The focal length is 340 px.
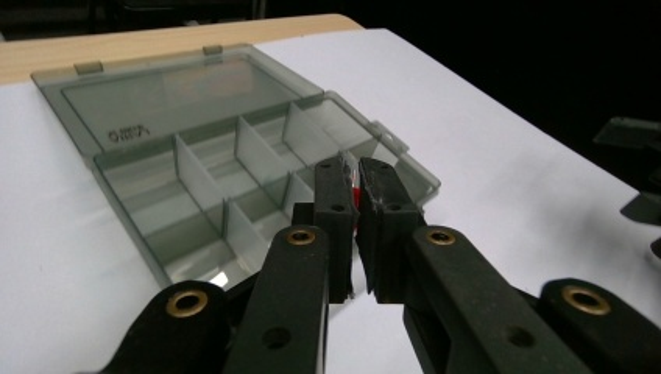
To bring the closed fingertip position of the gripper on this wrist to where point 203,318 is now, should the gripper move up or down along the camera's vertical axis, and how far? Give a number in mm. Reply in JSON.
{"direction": "down", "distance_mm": 27}

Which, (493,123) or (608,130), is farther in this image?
(493,123)

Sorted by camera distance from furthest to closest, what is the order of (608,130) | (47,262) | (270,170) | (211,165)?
1. (608,130)
2. (211,165)
3. (270,170)
4. (47,262)

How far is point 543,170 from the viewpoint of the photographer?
40.2 centimetres

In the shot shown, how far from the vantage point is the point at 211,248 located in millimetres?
217

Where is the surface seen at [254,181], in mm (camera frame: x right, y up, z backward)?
(-59, 4, -263)

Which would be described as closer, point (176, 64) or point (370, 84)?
point (176, 64)

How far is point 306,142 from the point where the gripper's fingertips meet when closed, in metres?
0.177

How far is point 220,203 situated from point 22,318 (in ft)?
0.355

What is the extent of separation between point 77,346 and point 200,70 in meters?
0.247

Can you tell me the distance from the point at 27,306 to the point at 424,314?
20.1cm

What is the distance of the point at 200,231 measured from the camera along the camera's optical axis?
0.204 meters

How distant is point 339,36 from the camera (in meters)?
0.484

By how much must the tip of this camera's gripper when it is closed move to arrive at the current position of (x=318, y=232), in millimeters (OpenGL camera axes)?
(-7, -15, 33)

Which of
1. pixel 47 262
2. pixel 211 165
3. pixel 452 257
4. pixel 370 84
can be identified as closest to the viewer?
pixel 452 257

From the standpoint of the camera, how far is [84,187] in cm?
22.2

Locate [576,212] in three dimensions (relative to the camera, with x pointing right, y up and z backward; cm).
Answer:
(26.4, -2.7, -36.2)

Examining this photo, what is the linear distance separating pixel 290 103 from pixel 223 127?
5.9cm

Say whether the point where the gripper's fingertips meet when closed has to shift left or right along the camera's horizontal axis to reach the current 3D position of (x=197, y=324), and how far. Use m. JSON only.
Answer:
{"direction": "left", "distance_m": 0.027}

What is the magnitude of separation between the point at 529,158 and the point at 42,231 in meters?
0.468

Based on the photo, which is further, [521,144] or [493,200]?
[521,144]

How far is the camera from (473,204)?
32.2 cm

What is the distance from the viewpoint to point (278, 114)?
0.278 m

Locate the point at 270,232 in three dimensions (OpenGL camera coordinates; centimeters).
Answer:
(-4.2, -3.2, -23.7)

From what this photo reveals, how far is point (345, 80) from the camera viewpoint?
16.08 inches

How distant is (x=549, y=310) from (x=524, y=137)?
0.449 m

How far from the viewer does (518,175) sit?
1.242 ft
